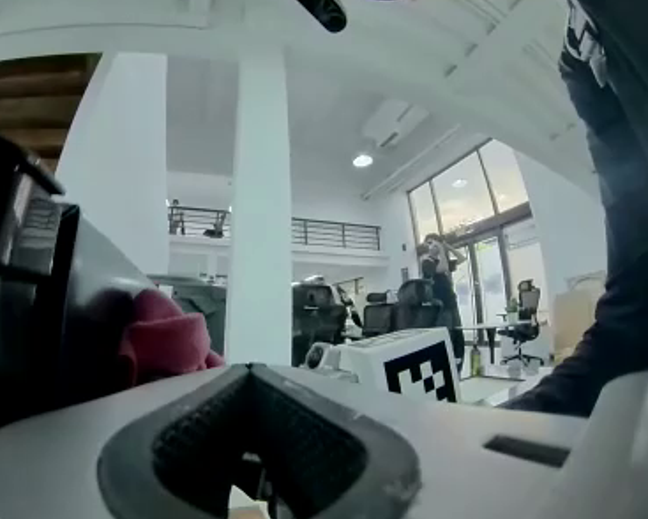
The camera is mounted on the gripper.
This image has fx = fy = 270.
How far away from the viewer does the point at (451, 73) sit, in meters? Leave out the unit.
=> 1.860
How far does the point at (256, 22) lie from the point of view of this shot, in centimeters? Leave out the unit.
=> 117.4
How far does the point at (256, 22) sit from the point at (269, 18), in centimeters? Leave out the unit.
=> 10.1
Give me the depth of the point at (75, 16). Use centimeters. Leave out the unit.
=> 69.6
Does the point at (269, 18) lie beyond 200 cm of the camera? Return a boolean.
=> false
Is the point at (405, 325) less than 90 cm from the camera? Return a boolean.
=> false
